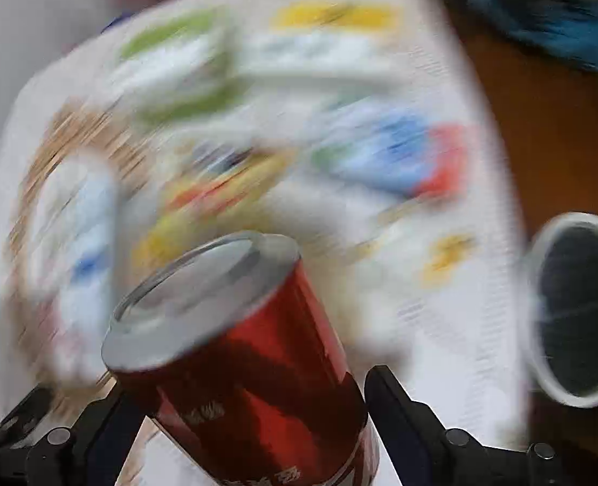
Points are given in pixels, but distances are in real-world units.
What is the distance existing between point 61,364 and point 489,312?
311mm

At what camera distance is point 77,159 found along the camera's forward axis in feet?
0.83

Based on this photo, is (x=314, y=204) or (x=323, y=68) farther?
(x=323, y=68)

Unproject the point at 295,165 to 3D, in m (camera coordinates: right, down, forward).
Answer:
(-0.001, -0.049, 0.208)

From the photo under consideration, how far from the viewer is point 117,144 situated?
24.5cm

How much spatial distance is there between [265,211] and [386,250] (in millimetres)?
75

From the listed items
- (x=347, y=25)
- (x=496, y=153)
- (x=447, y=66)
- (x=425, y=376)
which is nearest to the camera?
(x=425, y=376)

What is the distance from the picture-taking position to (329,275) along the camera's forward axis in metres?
0.19

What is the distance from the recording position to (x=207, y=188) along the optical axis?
0.21 meters

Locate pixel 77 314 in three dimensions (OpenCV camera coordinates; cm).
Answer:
(-17.0, 5.2, 21.4)

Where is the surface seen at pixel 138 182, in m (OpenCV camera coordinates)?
(-0.119, -0.048, 0.229)

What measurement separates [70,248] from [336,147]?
0.725 feet

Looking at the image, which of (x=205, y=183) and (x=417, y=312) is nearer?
(x=417, y=312)

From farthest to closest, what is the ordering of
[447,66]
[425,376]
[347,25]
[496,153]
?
[347,25] → [447,66] → [496,153] → [425,376]

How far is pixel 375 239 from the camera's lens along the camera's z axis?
0.619 feet

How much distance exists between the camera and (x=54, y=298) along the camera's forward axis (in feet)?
0.73

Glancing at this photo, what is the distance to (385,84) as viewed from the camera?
21.4 cm

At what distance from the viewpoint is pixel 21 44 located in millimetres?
547

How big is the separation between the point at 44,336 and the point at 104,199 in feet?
0.43

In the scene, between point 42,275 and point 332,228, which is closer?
point 332,228

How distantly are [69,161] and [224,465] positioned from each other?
11.80 inches

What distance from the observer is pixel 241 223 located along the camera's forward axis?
0.20m

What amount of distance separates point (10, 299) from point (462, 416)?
39.2 centimetres
